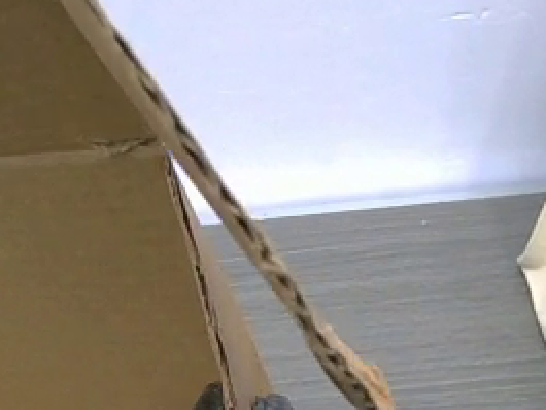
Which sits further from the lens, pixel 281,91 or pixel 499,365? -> pixel 281,91
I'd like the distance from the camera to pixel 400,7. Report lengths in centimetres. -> 48.8
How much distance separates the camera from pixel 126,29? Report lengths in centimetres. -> 50.6
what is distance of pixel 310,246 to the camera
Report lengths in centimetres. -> 49.0
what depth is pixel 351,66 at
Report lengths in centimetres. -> 51.1
